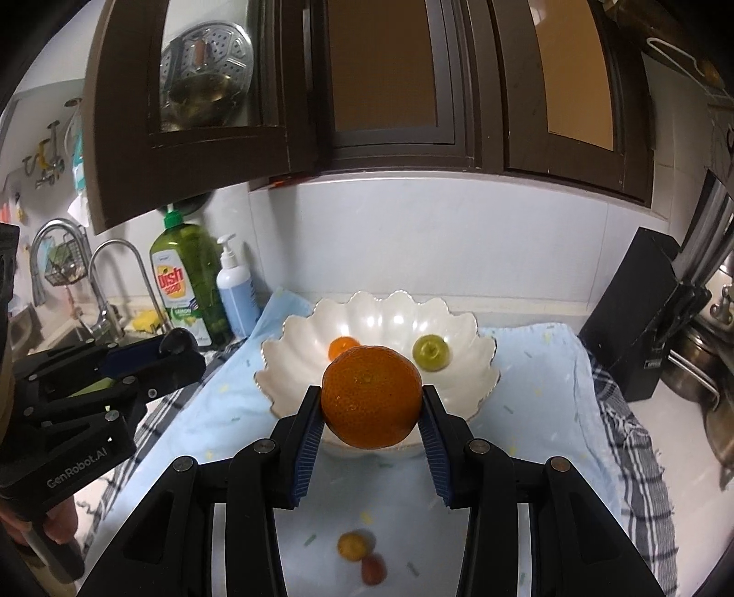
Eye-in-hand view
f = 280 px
1. the light blue cloth at (542, 368) further than 20 cm from cam
Write 1 for yes and 0 for no.
1
2. Tell me how far into the scene the white scalloped bowl at (477, 368) sits, measured from the camera.
~31.1 cm
3. Out of point (324, 405) and point (461, 126), which is closer in?
point (324, 405)
4. what depth is point (302, 460) at
~7.7 cm
5. Find the difference in distance from the camera, point (578, 323) versus point (362, 485).
~16.7 cm
6. How much distance lies between the white scalloped bowl at (477, 368) and the light blue cloth at (542, 368), point to point?
~12.6 cm
7. What's the depth to point (588, 425)?
~25.5 cm
8. Find the distance between point (362, 462) and the camera.
~26.4 cm
